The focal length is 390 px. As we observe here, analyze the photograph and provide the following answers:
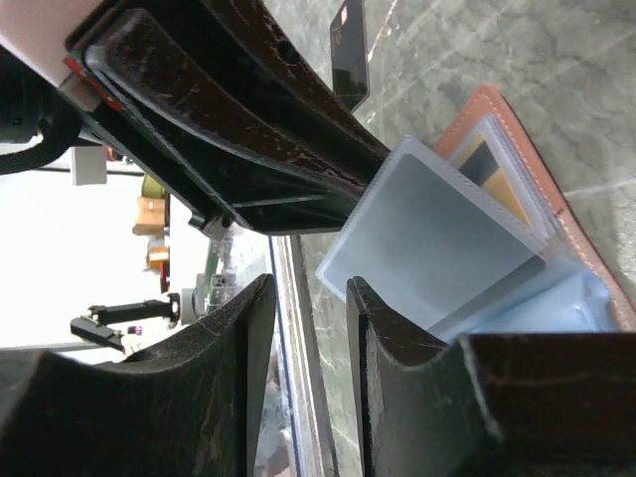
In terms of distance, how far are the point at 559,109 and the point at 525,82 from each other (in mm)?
19

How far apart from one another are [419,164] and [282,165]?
47 mm

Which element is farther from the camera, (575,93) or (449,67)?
(449,67)

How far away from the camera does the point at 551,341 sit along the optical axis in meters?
0.034

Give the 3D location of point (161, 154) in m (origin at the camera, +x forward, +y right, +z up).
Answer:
(0.159, -0.067, 0.033)

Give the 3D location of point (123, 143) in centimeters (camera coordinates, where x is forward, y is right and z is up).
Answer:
(14.4, -7.5, 3.4)

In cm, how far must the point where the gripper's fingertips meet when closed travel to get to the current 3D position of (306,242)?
20.2

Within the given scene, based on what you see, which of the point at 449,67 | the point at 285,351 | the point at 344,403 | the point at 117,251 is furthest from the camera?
the point at 117,251

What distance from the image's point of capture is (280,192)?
0.159 m

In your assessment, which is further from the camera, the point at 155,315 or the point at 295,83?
the point at 155,315

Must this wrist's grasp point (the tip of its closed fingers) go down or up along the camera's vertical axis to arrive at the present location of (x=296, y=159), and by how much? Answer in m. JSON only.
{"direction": "up", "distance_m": 0.044}

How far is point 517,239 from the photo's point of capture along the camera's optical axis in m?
0.115

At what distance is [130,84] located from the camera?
0.112 metres

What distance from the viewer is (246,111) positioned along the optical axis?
134 mm

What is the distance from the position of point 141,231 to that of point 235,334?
10.768 ft

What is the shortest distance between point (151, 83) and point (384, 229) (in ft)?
0.292

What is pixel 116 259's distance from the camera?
9.910 ft

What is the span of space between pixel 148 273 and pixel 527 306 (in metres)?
3.282

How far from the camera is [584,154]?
0.114 metres

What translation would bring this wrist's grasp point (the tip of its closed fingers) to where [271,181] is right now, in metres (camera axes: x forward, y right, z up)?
(0.012, -0.019, 0.039)

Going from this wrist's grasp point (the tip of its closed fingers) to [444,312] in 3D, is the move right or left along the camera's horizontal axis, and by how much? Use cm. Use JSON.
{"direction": "right", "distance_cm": 4.9}

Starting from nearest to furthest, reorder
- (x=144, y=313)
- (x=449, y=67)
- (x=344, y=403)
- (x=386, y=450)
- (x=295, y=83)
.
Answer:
(x=386, y=450) → (x=295, y=83) → (x=449, y=67) → (x=344, y=403) → (x=144, y=313)

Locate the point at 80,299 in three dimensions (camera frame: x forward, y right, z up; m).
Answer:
(2.870, -1.814, -0.474)

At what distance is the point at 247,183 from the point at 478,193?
0.309 feet

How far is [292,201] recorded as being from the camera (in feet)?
0.518

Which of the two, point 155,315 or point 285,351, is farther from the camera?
point 155,315

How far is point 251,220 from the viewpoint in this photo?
0.177m
